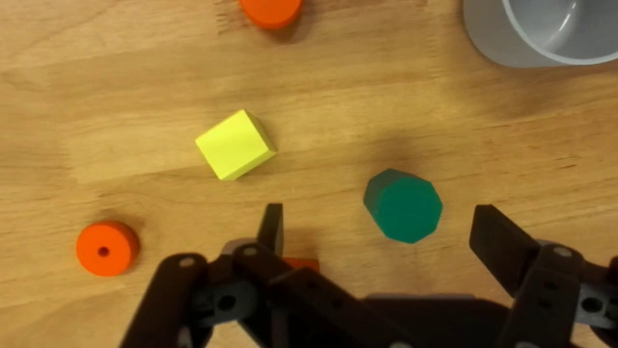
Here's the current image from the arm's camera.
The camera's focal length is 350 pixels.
Question: I'm checking: the green block seen at column 410, row 210 further than 8.4 centimetres from the camera? Yes or no?
Answer: Yes

Question: What's the depth to the surface at column 560, row 185? Give it in centimeters.
Answer: About 23.9 centimetres from the camera.

Question: Checking: how far is the surface at column 323, row 183 from my camera right now? Give it in centimeters.
Answer: Approximately 23.5 centimetres.

Question: Quick one: depth of the grey cup seen at column 487, row 39? Give it in centimeters.
Answer: 19.7 centimetres.

Question: Next, the distance between the grey cup seen at column 487, row 39 and the green block seen at column 410, row 210. Give it in centimeters.
Answer: It comes to 10.5 centimetres.

Question: If you measured straight from the surface at column 312, row 108 to the surface at column 446, row 299 with a ruler, what would you get? Give it in centimeters.
Answer: Around 15.6 centimetres.

Question: If you measured from the camera, how much farther would the surface at column 312, row 108 be than the surface at column 446, row 299? Give it in centimeters.
Answer: 13.1 centimetres, approximately.

Question: Tell me: the surface at column 394, row 49 or the surface at column 256, row 266, which is nearer the camera?
Answer: The closer one is the surface at column 256, row 266.

